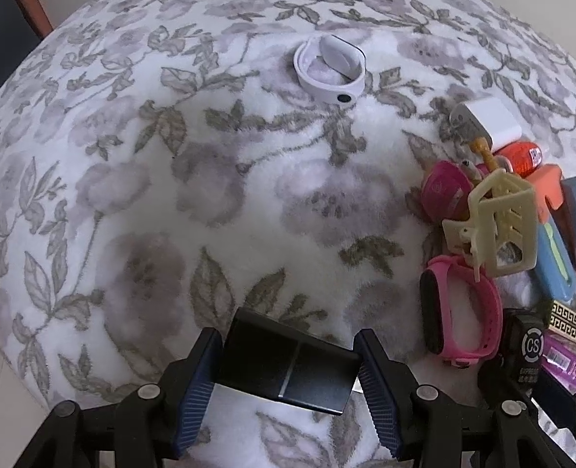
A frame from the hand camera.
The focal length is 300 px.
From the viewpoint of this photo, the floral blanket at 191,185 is 17.7 centimetres away.
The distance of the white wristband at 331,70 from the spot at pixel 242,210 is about 13.5 centimetres.
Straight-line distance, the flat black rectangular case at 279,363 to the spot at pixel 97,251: 14.2 centimetres.
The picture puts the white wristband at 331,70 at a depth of 21.0 centimetres.
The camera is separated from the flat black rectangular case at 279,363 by 9.8 centimetres.
